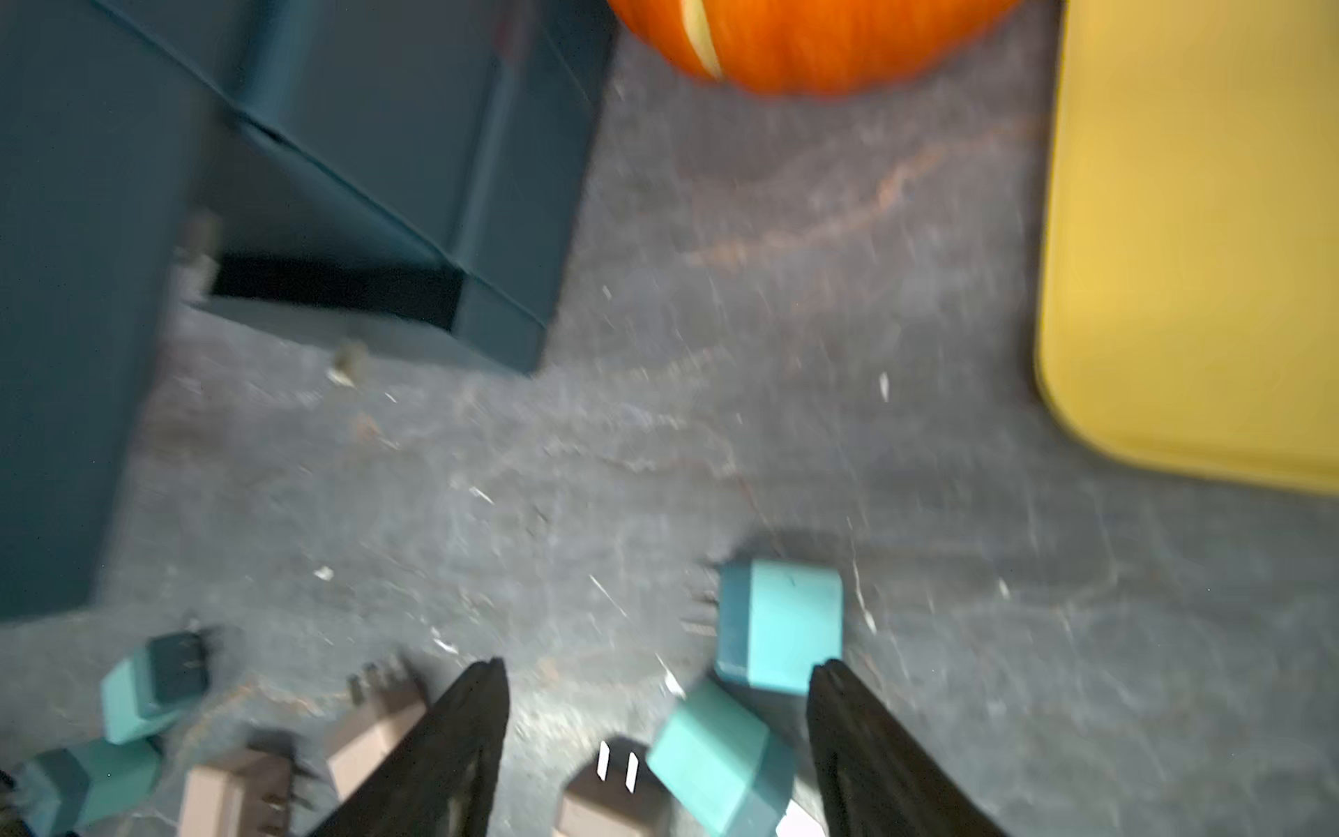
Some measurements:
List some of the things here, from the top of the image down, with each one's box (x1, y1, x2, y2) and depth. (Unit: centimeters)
- teal plug adapter: [715, 559, 844, 695]; 17.2 cm
- teal plug adapter: [101, 632, 208, 744]; 27.4 cm
- beige plug adapter: [325, 665, 427, 801]; 22.1 cm
- teal plug adapter: [646, 680, 796, 837]; 15.9 cm
- beige plug adapter: [552, 739, 672, 837]; 19.0 cm
- beige plug adapter: [178, 748, 293, 837]; 23.8 cm

